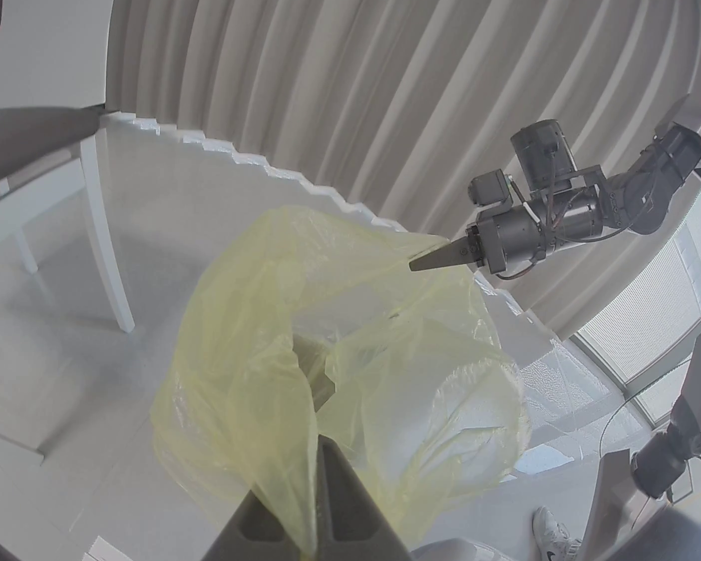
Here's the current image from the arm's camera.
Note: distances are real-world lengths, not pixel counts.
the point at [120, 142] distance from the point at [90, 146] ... 1393 mm
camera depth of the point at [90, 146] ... 202 mm
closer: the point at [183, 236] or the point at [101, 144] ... the point at [183, 236]
